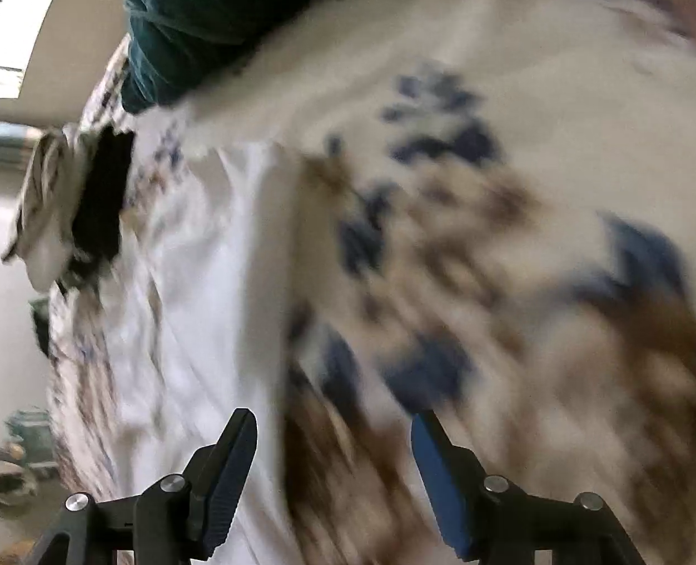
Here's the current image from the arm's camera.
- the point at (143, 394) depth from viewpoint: 345 mm
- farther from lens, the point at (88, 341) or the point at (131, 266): The point at (88, 341)
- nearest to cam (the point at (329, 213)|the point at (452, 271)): The point at (452, 271)
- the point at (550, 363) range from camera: 136 mm
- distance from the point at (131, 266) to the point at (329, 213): 342 mm
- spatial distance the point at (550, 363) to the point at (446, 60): 197 mm
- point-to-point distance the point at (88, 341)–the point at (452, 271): 665 mm
